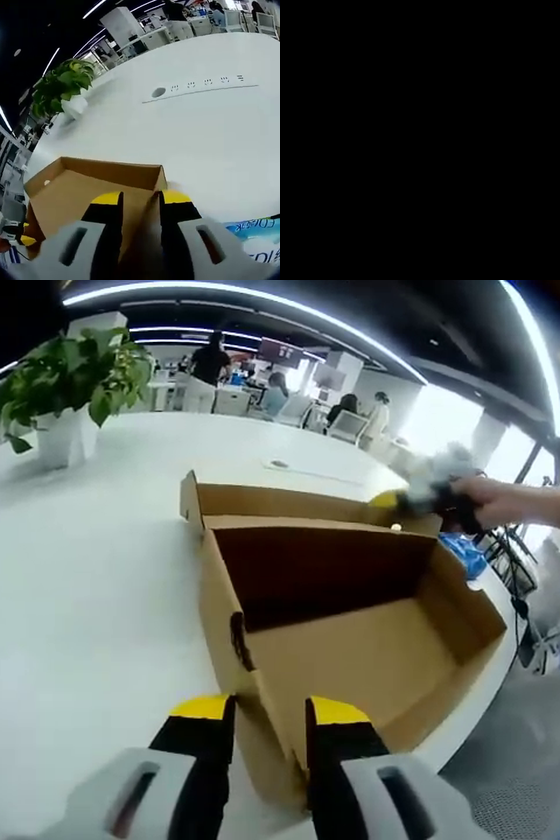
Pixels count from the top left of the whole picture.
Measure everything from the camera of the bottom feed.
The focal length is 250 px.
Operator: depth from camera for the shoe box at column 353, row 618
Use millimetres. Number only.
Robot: 226
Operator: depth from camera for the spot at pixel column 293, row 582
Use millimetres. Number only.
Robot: 195
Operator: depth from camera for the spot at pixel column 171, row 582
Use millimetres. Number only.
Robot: 214
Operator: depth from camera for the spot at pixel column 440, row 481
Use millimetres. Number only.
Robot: 251
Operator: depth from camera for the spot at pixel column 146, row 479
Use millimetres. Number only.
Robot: 344
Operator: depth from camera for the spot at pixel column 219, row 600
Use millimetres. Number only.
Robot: 120
